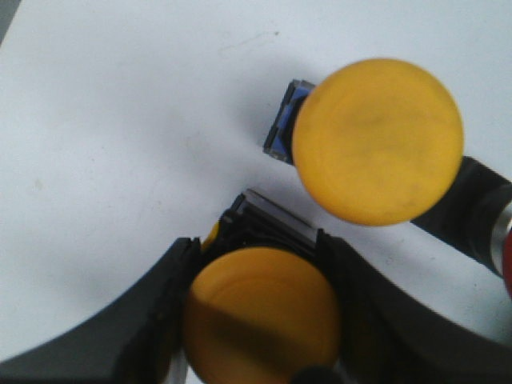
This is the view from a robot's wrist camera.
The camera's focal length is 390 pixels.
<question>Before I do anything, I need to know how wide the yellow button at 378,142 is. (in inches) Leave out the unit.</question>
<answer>1.5</answer>
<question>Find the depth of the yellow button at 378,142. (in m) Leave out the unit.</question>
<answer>0.086</answer>
